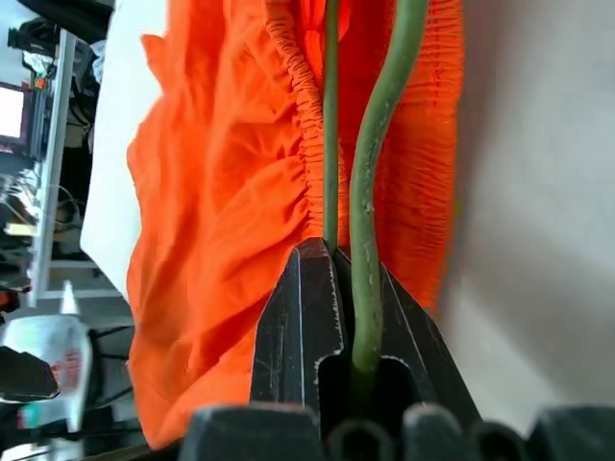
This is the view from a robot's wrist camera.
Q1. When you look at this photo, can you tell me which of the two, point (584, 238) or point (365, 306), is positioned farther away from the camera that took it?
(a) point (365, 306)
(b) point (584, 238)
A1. (b)

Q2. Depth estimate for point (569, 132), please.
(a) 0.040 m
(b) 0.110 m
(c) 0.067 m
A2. (b)

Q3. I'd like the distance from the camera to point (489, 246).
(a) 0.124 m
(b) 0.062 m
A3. (a)

